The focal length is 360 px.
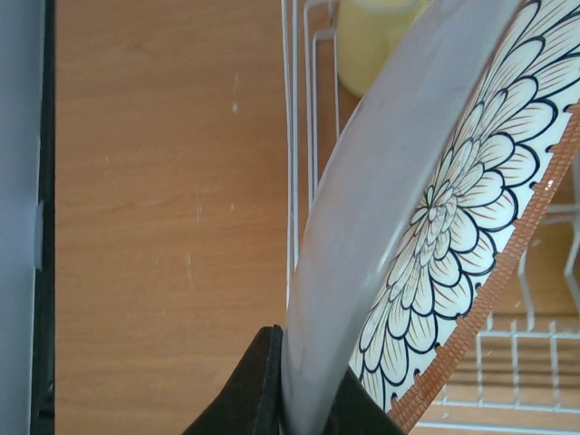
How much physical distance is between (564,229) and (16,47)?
2.129ft

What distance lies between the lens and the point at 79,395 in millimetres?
396

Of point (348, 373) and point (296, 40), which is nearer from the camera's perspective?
point (348, 373)

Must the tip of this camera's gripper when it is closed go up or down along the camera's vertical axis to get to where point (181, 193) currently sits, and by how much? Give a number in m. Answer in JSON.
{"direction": "up", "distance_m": 0.062}

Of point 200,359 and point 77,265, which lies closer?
point 200,359

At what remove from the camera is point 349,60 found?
362 millimetres

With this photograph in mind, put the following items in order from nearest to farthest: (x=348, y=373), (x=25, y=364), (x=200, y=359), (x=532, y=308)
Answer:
1. (x=348, y=373)
2. (x=532, y=308)
3. (x=200, y=359)
4. (x=25, y=364)

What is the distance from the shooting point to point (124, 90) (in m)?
0.409

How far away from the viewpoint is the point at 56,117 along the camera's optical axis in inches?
16.61

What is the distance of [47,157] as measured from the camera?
1.466 ft

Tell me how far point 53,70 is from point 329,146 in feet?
1.214

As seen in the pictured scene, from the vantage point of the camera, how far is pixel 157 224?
1.288 ft

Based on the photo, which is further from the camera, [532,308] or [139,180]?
[139,180]

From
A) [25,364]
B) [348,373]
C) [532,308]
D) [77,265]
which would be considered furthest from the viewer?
[25,364]

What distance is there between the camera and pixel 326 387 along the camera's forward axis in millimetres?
61

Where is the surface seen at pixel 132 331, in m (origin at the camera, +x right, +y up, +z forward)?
(-0.171, -0.125, 0.390)

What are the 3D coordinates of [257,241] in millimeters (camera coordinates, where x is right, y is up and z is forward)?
(-31, -24, 373)

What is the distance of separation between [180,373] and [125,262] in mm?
137

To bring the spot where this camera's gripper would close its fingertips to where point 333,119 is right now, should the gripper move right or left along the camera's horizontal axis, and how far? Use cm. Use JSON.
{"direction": "right", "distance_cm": 4.6}

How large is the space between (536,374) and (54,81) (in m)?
0.611

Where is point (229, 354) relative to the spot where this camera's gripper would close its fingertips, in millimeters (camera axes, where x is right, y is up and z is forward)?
(-61, -108, 276)

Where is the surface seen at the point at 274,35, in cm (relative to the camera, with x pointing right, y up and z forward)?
(-1.4, 19.9, 38.3)

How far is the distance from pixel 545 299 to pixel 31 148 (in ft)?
1.988

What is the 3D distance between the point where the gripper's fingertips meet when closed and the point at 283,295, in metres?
0.273

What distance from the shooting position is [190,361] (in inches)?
14.84

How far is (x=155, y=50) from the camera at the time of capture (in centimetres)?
40.6

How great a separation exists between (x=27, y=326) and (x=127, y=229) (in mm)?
195
